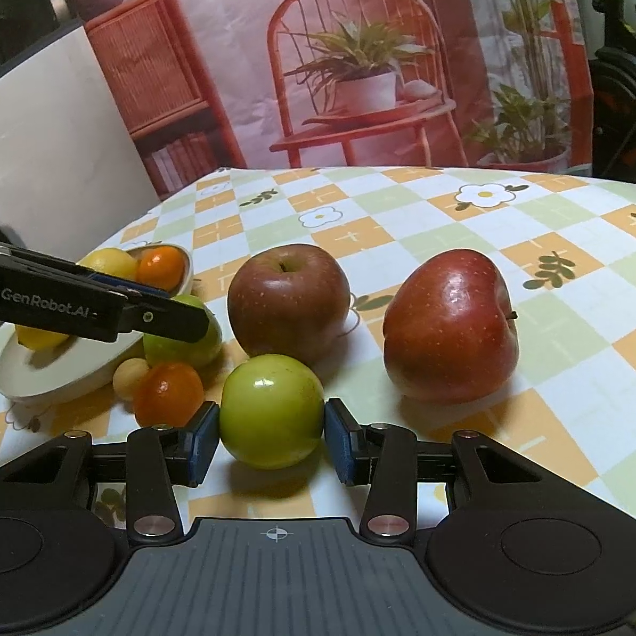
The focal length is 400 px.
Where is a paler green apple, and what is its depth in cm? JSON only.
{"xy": [270, 413], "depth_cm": 12.7}
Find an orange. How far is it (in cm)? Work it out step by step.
Pixel: (170, 394)
Edges: (133, 394), (204, 394)
Size in pixels = 204 - 133 = 71 px
Real size ≈ 3.6 cm
Depth = focal length * real size / size in pixels = 400 * 3.6 / 71 = 20.3 cm
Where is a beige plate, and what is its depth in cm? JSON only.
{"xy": [40, 372], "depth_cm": 29.1}
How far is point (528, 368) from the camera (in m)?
0.161
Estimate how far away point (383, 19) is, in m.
0.662
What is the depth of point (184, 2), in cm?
61.1
